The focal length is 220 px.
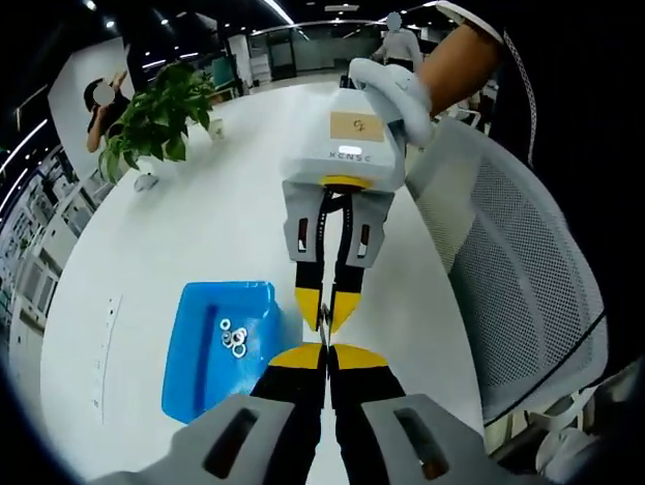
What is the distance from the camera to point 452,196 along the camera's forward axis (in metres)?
0.335

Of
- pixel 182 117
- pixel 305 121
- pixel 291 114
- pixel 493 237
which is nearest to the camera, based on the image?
pixel 305 121

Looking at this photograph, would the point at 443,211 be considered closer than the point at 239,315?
No

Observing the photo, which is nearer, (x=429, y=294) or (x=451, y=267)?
(x=429, y=294)

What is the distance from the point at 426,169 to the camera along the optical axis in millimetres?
362

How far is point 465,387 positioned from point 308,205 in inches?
10.07

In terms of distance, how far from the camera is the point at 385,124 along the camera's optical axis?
0.096m

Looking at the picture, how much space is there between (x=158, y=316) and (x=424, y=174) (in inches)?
20.66

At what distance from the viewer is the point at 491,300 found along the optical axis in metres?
0.236

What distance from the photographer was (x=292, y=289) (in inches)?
10.89

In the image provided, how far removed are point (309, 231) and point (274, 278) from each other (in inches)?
5.71

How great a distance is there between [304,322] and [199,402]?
0.173 meters

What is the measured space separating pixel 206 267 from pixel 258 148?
1.319ft

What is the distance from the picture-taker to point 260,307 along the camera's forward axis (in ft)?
0.837

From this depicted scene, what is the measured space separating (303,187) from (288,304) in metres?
0.160

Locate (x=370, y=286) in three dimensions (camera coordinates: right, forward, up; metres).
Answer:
(0.060, 0.268, -0.056)

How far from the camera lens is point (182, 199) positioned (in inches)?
17.84

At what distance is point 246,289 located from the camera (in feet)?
0.752

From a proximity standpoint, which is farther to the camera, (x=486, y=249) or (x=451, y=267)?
(x=451, y=267)

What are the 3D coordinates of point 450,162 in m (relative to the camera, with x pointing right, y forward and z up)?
(0.224, 0.317, 0.142)

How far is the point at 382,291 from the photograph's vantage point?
262 mm

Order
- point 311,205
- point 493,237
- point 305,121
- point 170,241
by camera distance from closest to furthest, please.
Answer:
1. point 305,121
2. point 311,205
3. point 493,237
4. point 170,241

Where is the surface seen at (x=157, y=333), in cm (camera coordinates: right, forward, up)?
(-24.9, 23.9, -13.5)
